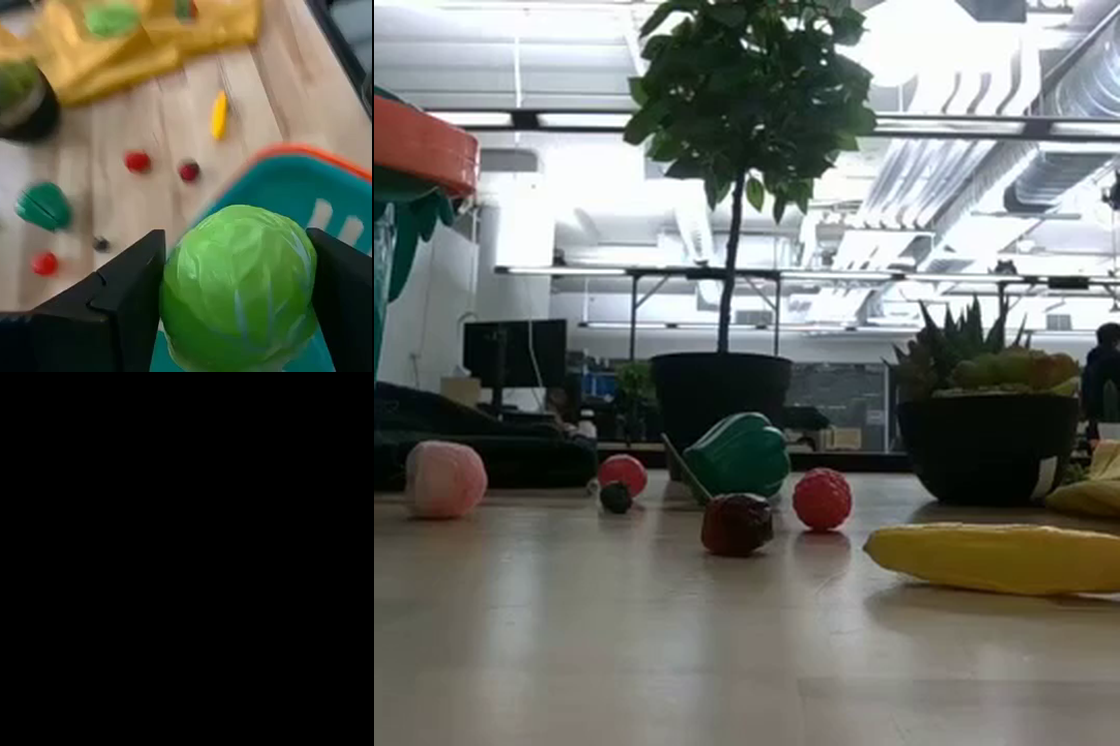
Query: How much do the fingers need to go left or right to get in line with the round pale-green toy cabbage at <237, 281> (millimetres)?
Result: left: 3 mm
